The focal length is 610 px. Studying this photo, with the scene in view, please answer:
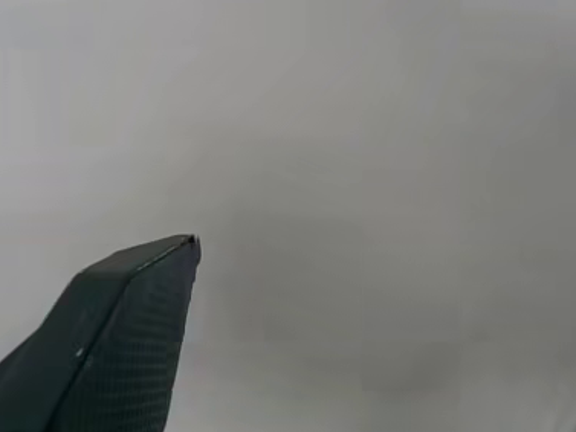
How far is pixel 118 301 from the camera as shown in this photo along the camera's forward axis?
0.072 metres

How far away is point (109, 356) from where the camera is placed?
0.228ft

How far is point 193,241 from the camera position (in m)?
0.100

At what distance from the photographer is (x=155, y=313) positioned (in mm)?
84

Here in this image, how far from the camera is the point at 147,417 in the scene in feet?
0.262

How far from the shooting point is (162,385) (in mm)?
87

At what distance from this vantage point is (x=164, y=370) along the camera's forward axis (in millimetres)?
87

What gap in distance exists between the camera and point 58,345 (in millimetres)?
67
